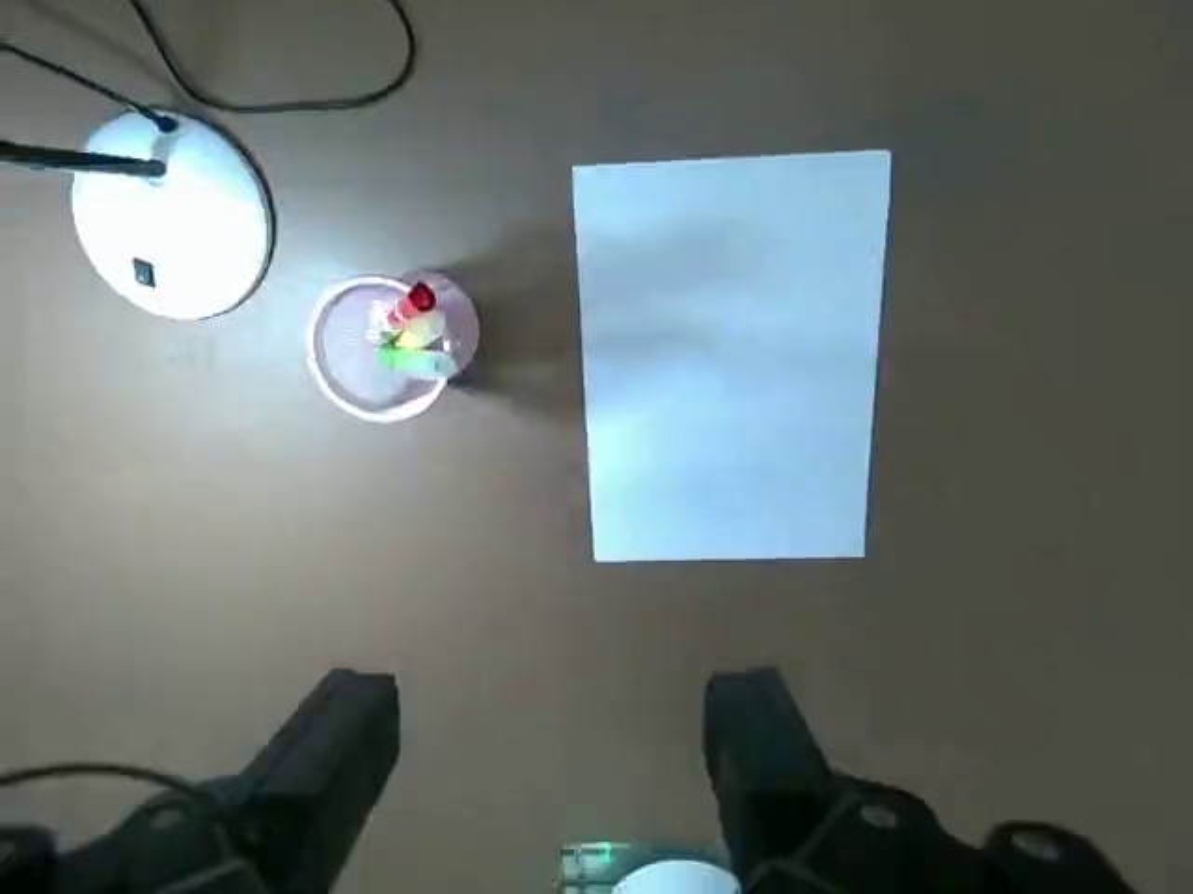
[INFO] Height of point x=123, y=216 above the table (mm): 28
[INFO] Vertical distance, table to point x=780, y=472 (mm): 0
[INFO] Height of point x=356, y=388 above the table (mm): 69
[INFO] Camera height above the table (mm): 526
